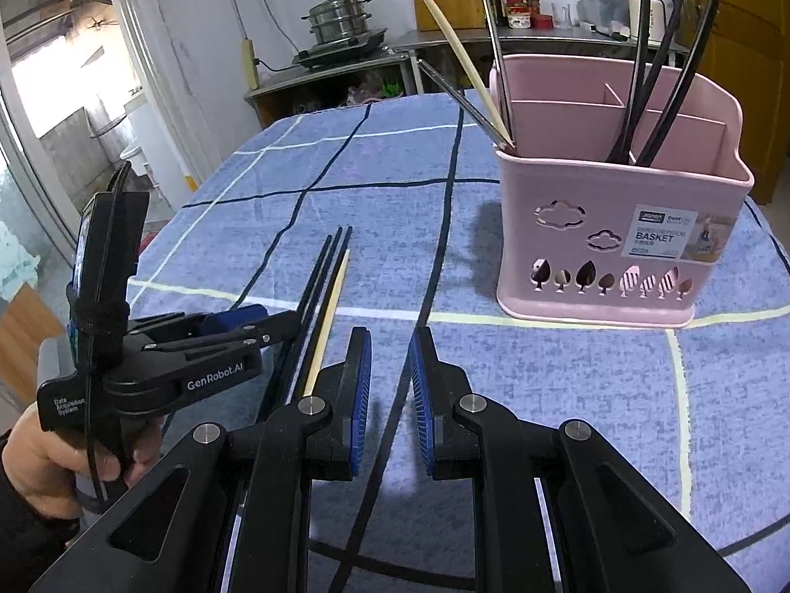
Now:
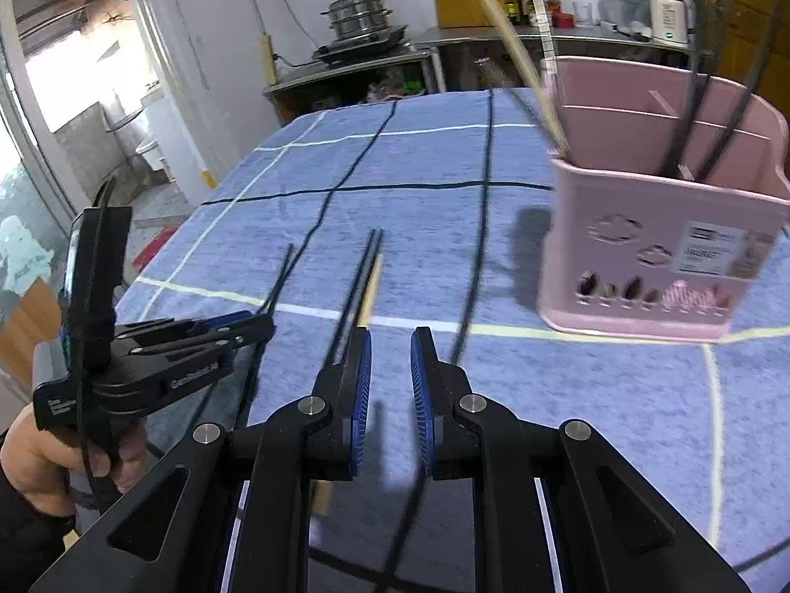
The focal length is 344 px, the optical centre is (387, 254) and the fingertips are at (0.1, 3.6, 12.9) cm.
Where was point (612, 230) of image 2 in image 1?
[557, 216]
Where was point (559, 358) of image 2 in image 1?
[517, 343]
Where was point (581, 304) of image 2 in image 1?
[537, 291]
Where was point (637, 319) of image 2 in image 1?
[595, 305]
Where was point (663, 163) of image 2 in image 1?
[612, 151]
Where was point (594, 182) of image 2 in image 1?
[536, 171]
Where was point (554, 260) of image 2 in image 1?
[506, 249]
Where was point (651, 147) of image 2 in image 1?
[602, 136]
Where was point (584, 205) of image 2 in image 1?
[528, 193]
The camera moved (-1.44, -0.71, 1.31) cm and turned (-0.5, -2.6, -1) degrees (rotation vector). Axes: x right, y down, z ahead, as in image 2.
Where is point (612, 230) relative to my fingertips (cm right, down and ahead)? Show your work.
Match in image 1: (557, 216)
Lens distortion: too large to triangulate
Depth ≈ 13.5 cm
Right of the camera ≈ 10.5 cm
Down from the camera ≈ -1.1 cm
Offset = (right, down, depth) − fingertips = (10.5, -1.1, 13.5) − (0.1, 3.6, 12.9) = (10.4, -4.7, 0.6) cm
Between the fingers? no
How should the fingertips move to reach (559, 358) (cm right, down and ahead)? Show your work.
Match in image 1: (517, 343)
Lens distortion: too large to triangulate
Depth ≈ 17.3 cm
Right of the camera ≈ 9.9 cm
Down from the camera ≈ 6.0 cm
Offset = (right, down, depth) − fingertips = (9.9, 6.0, 17.3) − (0.1, 3.6, 12.9) = (9.8, 2.4, 4.4) cm
Between the fingers? no
